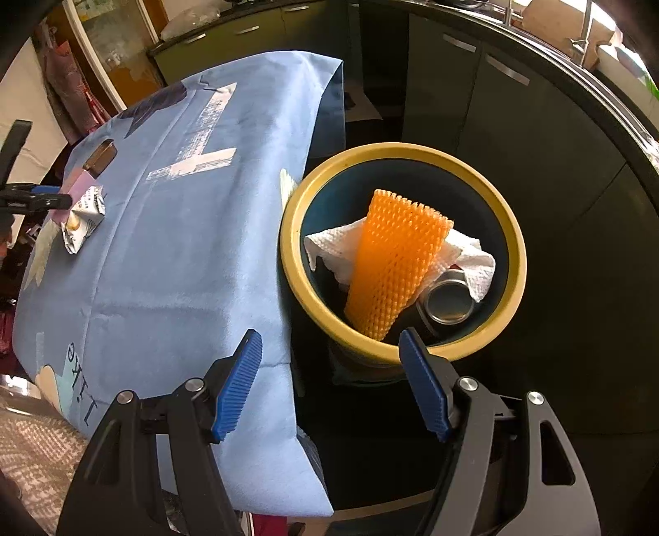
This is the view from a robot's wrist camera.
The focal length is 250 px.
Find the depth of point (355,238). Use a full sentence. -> From the viewpoint of this photo, point (355,238) is 23.9 centimetres away.
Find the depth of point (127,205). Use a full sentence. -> From the viewpoint of this photo, point (127,205) is 21.2 centimetres away.
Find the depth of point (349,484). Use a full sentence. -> From the viewpoint of this photo, point (349,484) is 61.2 centimetres away.
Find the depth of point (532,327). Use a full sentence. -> From the viewpoint of this photo, point (532,327) is 45.3 centimetres away.
